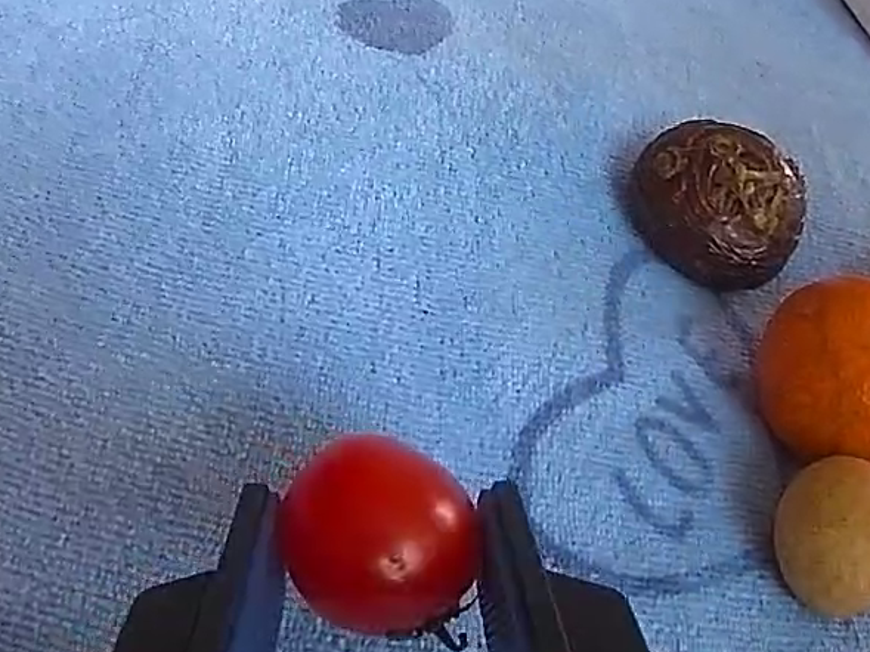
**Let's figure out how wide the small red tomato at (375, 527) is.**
2.5 centimeters.

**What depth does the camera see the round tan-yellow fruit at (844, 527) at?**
13.3 centimeters.

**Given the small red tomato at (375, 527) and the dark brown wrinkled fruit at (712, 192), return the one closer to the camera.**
The small red tomato.

